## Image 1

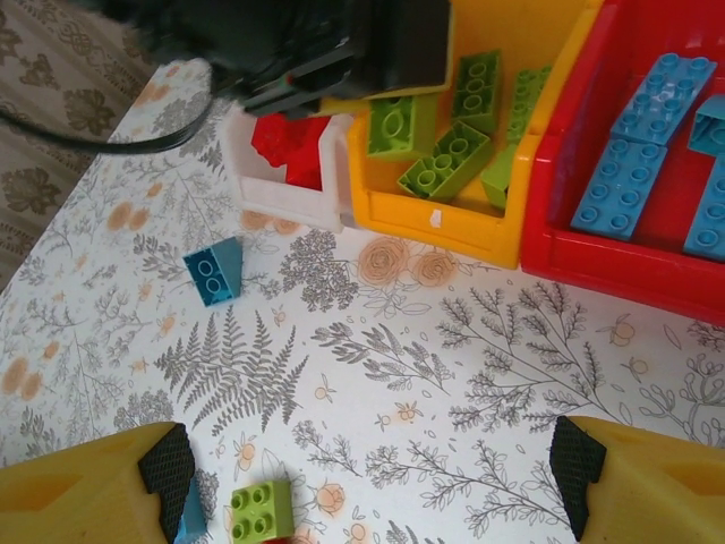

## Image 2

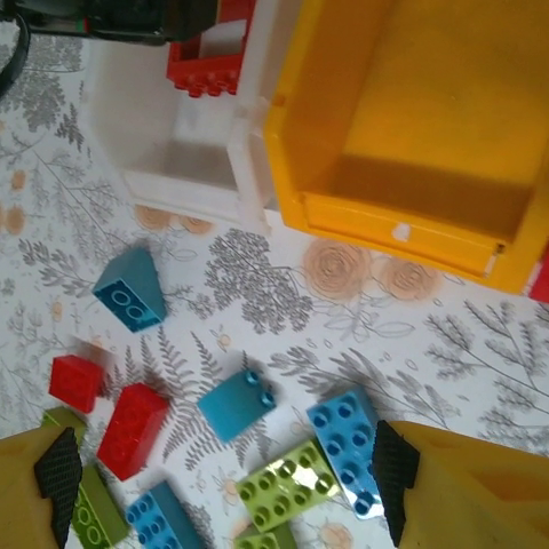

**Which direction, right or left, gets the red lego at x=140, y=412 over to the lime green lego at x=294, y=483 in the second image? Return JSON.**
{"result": "right"}

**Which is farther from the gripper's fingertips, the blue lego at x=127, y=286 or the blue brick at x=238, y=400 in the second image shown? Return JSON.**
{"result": "blue lego"}

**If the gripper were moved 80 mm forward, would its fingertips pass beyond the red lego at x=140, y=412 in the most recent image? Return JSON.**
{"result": false}

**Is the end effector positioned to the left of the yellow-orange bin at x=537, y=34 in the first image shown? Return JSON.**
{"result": true}

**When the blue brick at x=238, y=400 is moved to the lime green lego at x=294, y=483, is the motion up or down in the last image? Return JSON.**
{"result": "down"}

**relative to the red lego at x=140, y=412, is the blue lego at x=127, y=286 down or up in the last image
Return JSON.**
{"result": "up"}

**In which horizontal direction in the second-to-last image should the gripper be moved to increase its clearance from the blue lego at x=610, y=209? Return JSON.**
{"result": "left"}

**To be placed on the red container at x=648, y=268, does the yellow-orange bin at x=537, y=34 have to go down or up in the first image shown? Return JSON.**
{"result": "down"}

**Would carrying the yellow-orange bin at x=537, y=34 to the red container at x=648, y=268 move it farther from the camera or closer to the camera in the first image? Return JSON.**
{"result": "closer"}

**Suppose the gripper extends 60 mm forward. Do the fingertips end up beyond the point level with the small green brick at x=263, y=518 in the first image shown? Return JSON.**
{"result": false}

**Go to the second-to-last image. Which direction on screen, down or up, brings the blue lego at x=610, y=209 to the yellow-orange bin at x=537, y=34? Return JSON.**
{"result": "up"}

